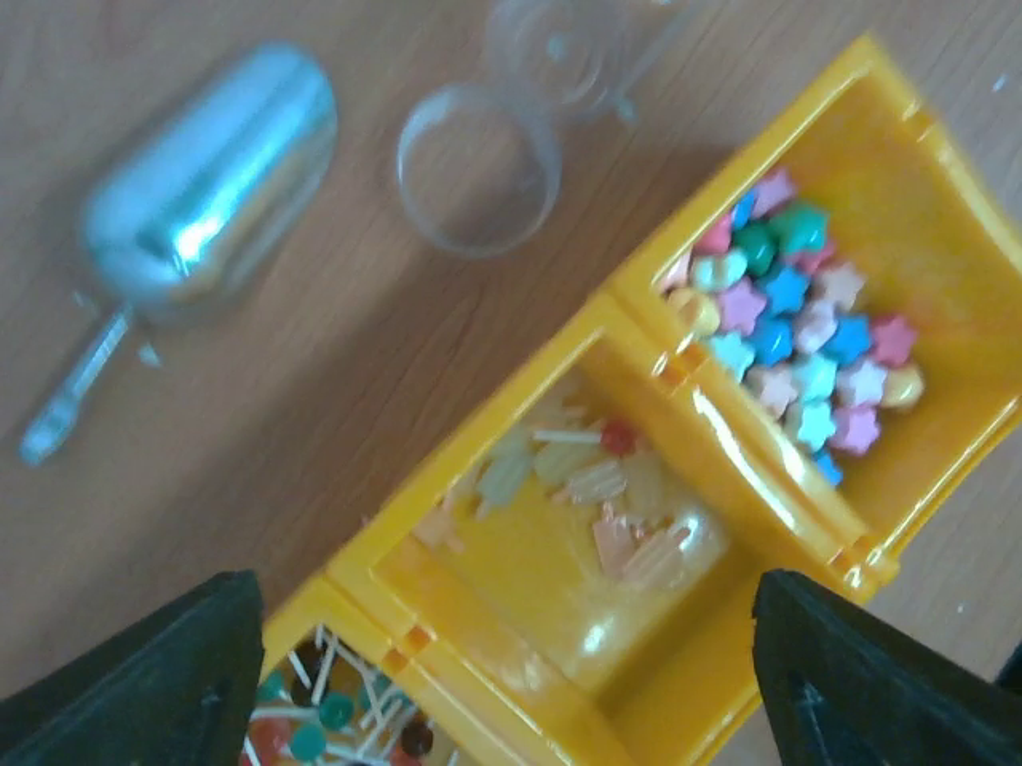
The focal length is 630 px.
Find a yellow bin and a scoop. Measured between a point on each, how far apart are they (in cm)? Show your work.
Yellow bin: pixel (540, 663), depth ~ 26.3 cm
Scoop: pixel (182, 224), depth ~ 21.2 cm
Difference across the image ~ 21.3 cm
Depth difference = 26.3 - 21.2 = 5.1 cm
Straight-line distance = sqrt(difference across the image**2 + depth difference**2) = sqrt(21.3**2 + 5.1**2) = 21.9 cm
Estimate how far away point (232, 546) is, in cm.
25.2
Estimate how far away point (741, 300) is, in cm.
26.1
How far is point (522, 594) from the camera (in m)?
0.27
